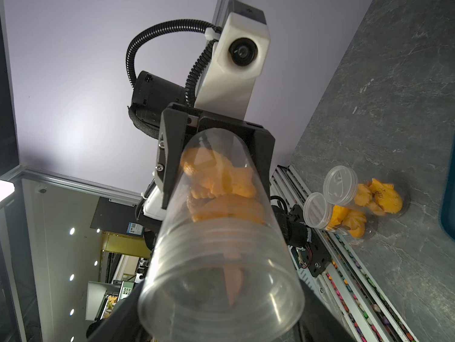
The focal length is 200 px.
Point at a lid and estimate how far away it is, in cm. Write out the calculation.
Pixel: (341, 180)
Opposite edges: (324, 180), (356, 191)
Span in the image = √((356 − 324)² + (191 − 180)²) = 34 px
Physical span ≈ 5.8 cm
Distance from the camera = focal length × physical span / span in the image = 200 × 5.8 / 34 = 34.1 cm
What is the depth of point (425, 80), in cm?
36.6
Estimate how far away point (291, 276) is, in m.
0.069
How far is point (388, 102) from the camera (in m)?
0.426
